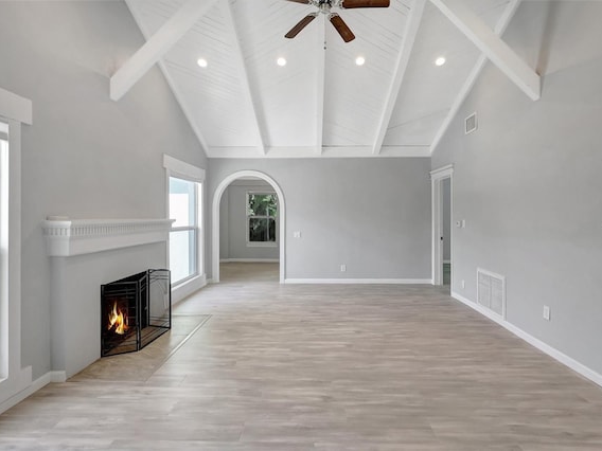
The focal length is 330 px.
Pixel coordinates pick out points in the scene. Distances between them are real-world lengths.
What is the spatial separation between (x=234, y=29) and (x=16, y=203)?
297 centimetres

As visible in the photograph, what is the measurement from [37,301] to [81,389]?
0.75 meters

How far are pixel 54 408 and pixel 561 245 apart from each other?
4.36 metres

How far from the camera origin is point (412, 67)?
4641 millimetres

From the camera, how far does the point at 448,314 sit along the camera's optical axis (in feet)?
14.8

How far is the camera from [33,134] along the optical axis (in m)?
2.51

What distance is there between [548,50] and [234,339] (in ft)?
14.2

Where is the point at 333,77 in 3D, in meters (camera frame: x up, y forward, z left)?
(2.18, 4.89, -0.48)

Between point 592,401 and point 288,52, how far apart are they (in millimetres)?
4683

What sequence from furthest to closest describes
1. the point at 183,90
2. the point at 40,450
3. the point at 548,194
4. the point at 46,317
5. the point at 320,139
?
the point at 320,139 → the point at 183,90 → the point at 548,194 → the point at 46,317 → the point at 40,450

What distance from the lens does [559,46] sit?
3086mm

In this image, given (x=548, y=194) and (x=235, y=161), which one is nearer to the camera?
(x=548, y=194)

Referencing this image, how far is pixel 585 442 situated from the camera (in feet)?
6.47

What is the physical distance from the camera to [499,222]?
411 centimetres

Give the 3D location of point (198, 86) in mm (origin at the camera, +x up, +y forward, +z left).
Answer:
(2098, 5019, 1539)

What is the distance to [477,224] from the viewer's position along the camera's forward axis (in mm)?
4671

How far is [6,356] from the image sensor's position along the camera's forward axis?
231 centimetres

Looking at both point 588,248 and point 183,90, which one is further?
point 183,90

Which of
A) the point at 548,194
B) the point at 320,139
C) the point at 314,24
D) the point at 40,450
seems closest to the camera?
the point at 40,450

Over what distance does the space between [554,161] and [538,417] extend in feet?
7.48

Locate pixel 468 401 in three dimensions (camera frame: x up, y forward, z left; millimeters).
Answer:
(-1277, 2395, -1216)

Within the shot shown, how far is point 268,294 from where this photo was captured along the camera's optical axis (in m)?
5.70
